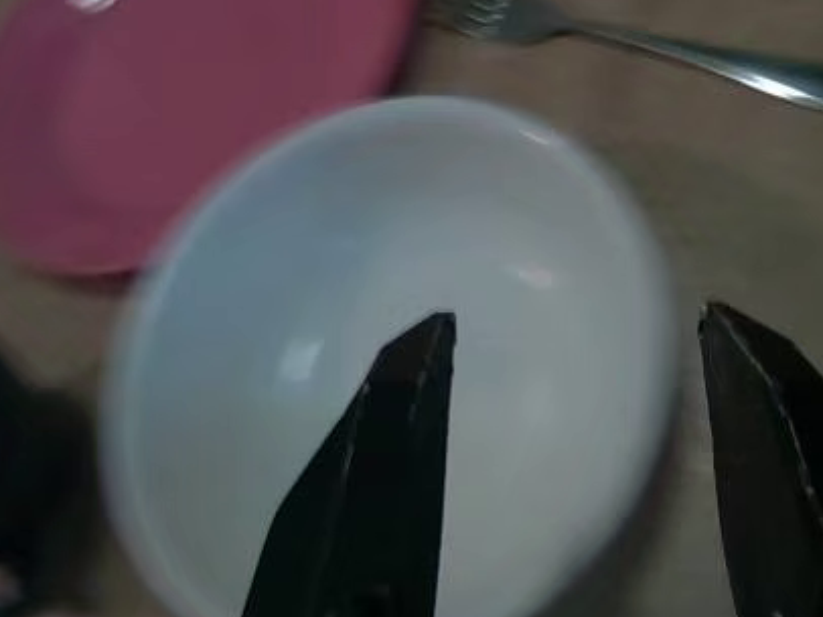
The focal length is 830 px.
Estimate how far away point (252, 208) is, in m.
0.254
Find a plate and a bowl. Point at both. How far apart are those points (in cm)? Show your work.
Plate: at (73, 114), depth: about 34.7 cm
Bowl: at (402, 210), depth: about 26.8 cm
Difference in the image plane: about 15.2 cm
Depth difference = 34.7 - 26.8 = 7.9 cm
Straight-line distance = sqrt(difference in the image plane^2 + depth difference^2) = sqrt(15.2^2 + 7.9^2) = 17.1 cm
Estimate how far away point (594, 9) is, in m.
0.312
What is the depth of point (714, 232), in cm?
25.5
